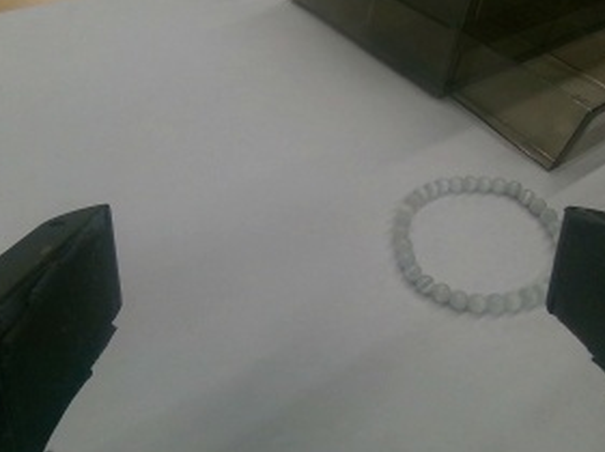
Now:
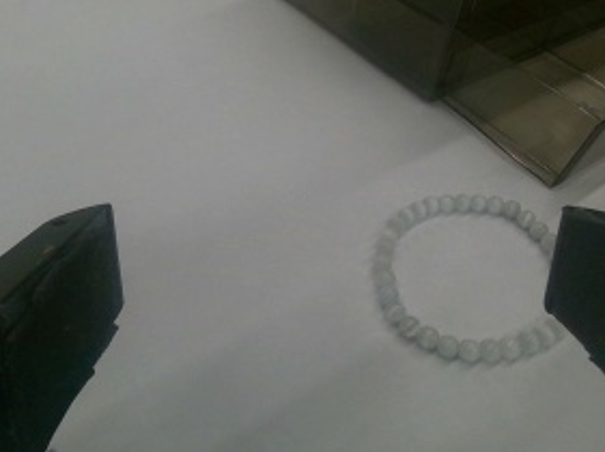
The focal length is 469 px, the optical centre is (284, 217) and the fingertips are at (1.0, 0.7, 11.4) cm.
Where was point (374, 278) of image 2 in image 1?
[393, 246]
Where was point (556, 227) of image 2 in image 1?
[555, 209]
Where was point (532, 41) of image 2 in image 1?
[533, 43]
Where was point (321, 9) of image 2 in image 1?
[339, 17]
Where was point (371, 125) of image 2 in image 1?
[387, 119]
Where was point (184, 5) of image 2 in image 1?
[212, 15]
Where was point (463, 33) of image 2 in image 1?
[470, 36]
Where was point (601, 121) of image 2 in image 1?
[592, 109]
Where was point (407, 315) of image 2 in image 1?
[423, 274]
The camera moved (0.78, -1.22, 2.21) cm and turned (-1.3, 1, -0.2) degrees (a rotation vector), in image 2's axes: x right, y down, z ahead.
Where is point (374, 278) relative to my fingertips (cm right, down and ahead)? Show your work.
In image 1: (393, 246)
Lens distortion: small
With the camera's turn undone = (393, 246) rotated by (1.3, -1, 0.2) degrees = (384, 236)
Parallax in y = 236 - 278 = -42 px
Pixels from centre = 236 - 217 = 19 px
Depth = (focal length * move down - pixels from centre * move ahead) / parallax = (469 * (-1.22) - 19 * 2.21) / (-42) = (-572.18 - 41.99) / (-42) = -614.17 / (-42) = 14.6 cm
Right of the camera = (x - centre x) * depth / focal length = (374 - 284) * 14.6 / 469 = 2.8 cm
Down from the camera = (y - centre y) * depth / focal length = (278 - 217) * 14.6 / 469 = 1.9 cm
Offset = (right, down, depth) - fingertips = (2.8, 1.9, 14.6) - (1.0, 0.7, 11.4) = (1.8, 1.2, 3.2) cm
Is that point where the fingertips would close? no
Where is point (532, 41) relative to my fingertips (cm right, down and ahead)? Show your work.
In image 1: (533, 43)
Lens distortion: small
With the camera's turn undone = (533, 43) rotated by (1.3, -1, 0.2) degrees = (525, 33)
Parallax in y = 33 - 41 = -8 px, too small to triangulate
Depth: about 22.6 cm
Right of the camera: about 12.1 cm
Down from the camera: about -8.6 cm
Offset = (right, down, depth) - fingertips = (12.1, -8.6, 22.6) - (1.0, 0.7, 11.4) = (11.1, -9.3, 11.2) cm
Is that point where the fingertips would close? no
